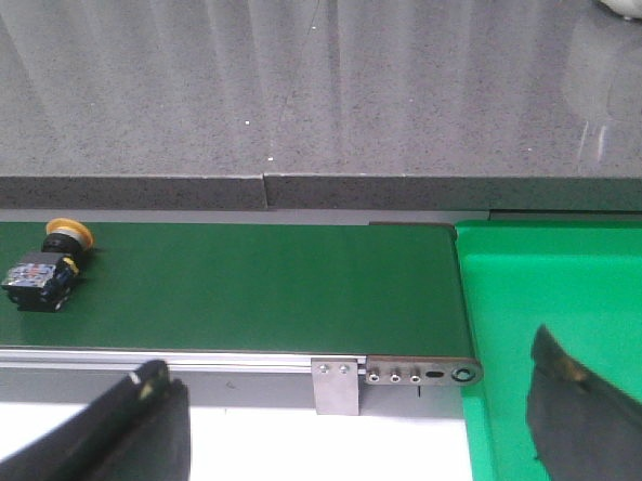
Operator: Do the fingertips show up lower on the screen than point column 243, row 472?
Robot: No.
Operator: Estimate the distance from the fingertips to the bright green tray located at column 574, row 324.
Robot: It's 42.0 centimeters.
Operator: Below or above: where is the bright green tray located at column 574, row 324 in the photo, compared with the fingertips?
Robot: In the photo, the bright green tray located at column 574, row 324 is above the fingertips.
